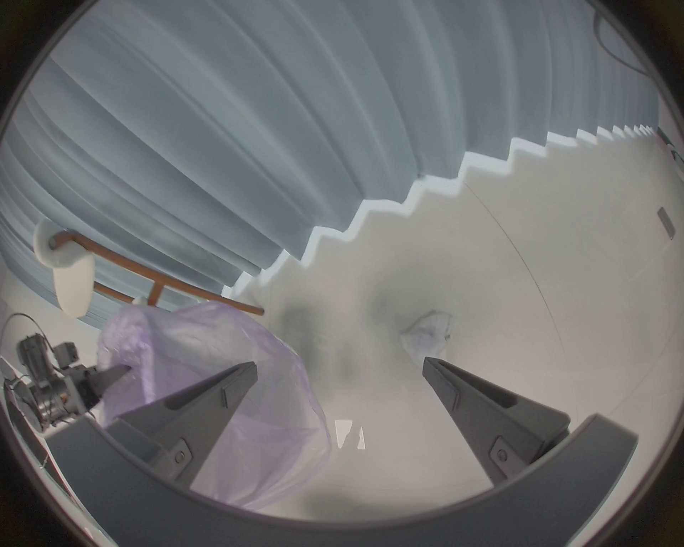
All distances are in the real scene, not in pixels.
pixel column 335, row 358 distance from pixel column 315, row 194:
17 in
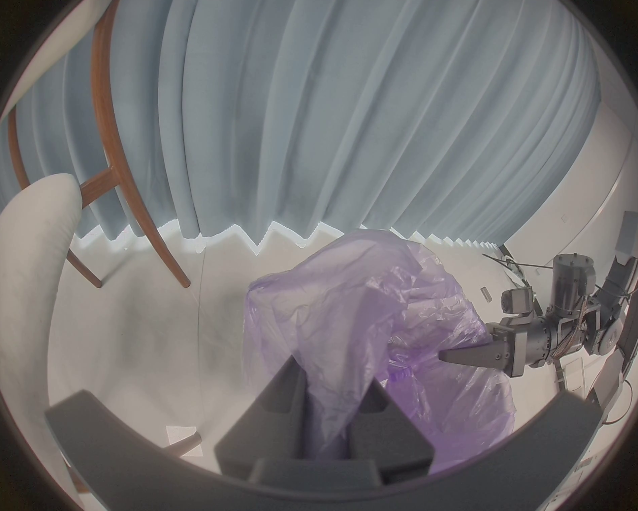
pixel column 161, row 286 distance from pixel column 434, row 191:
43 in
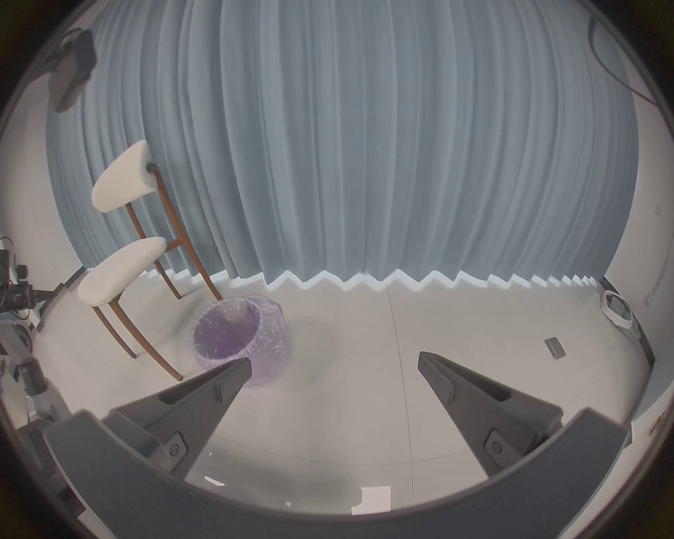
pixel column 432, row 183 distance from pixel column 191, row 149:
38 in
